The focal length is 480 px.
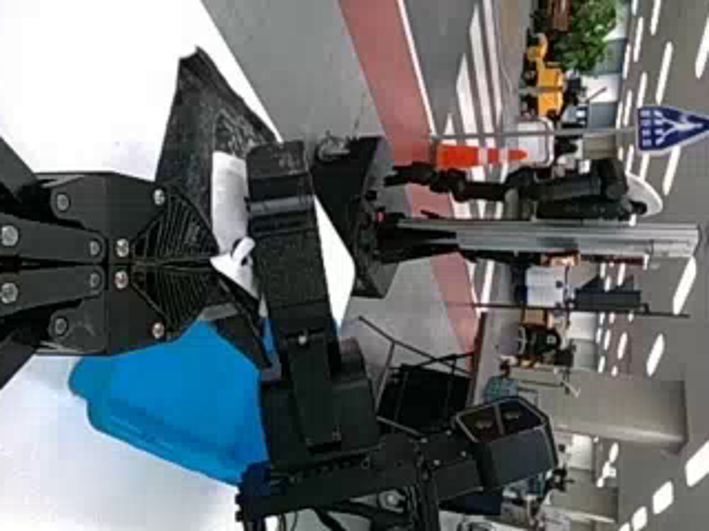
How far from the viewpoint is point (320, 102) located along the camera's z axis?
2.279m

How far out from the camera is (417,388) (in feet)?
9.966

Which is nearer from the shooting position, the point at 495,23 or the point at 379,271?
the point at 379,271

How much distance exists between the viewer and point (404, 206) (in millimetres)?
2312

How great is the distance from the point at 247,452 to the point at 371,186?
1547 millimetres

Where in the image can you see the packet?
(189, 127)

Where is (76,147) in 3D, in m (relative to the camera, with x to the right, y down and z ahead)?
(-0.230, -0.098, 0.400)

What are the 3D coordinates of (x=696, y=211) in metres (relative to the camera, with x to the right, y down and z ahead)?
(4.257, -0.677, 5.791)

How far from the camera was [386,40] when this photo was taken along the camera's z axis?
118.30 inches

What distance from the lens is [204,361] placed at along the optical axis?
548 millimetres

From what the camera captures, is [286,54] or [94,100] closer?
[94,100]

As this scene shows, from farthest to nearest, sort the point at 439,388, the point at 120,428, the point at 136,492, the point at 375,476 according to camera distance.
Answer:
the point at 439,388 → the point at 136,492 → the point at 120,428 → the point at 375,476

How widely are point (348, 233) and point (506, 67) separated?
21.543 ft

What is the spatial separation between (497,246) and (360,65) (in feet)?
4.565

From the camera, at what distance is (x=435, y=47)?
395.4cm

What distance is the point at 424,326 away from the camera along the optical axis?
426.7 centimetres

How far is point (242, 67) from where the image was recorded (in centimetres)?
175.9

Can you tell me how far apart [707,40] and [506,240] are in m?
5.998
